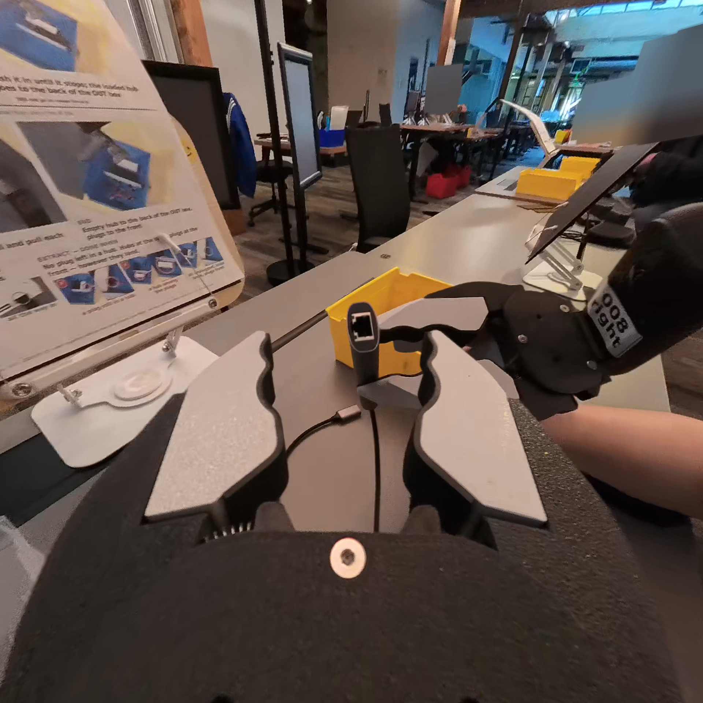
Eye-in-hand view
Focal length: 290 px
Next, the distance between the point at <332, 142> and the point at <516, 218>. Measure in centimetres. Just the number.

148.4

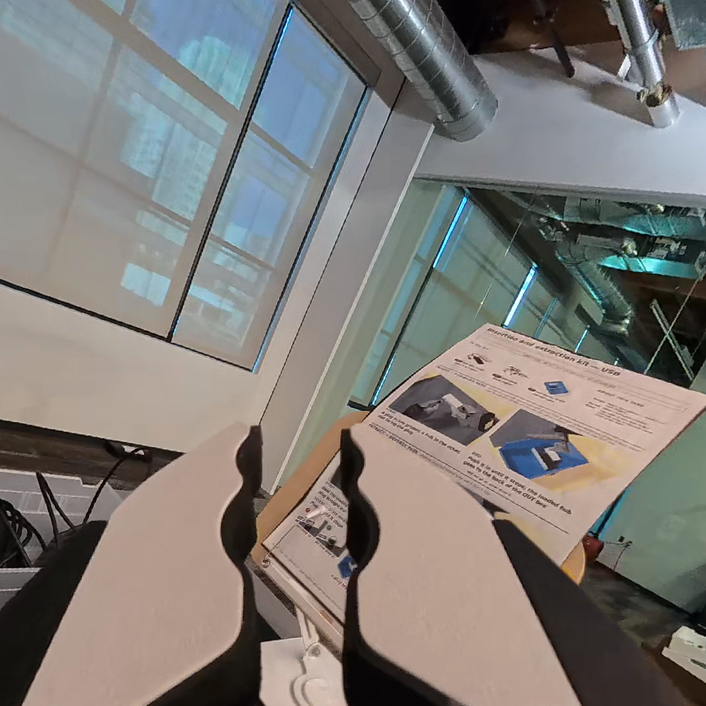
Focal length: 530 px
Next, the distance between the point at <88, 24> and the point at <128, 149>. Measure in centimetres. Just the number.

51.8

